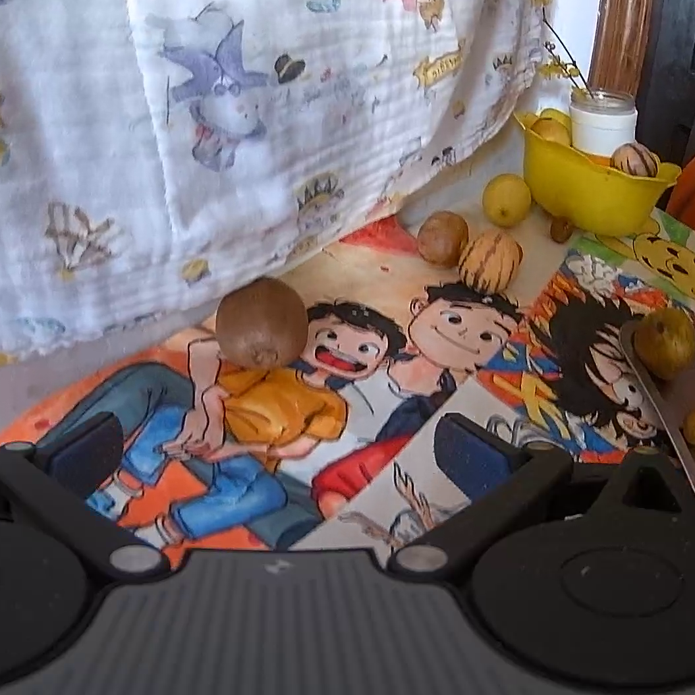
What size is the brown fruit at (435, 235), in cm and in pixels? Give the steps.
Actual size ≈ 4.0 cm
Edge pixels: (420, 228), (464, 248)
Apparent size = √((464 - 420)² + (248 - 228)²) = 48 px
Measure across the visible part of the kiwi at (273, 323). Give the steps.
Actual size ≈ 5.5 cm
Edge pixels: (215, 323), (307, 323)
Apparent size = 307 - 215 = 92 px
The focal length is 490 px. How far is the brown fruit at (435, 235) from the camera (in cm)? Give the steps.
Depth = focal length × actual size / apparent size = 490 × 4.0 / 48 = 40.8 cm
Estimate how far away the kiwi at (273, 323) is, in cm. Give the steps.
Depth = focal length × actual size / apparent size = 490 × 5.5 / 92 = 29.3 cm
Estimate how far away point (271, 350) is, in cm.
27.8
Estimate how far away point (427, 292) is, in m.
0.38
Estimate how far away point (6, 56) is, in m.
0.14
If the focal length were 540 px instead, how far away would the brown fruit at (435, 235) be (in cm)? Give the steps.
Depth = focal length × actual size / apparent size = 540 × 4.0 / 48 = 45.0 cm
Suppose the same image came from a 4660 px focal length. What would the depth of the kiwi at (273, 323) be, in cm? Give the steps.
Depth = focal length × actual size / apparent size = 4660 × 5.5 / 92 = 278.6 cm
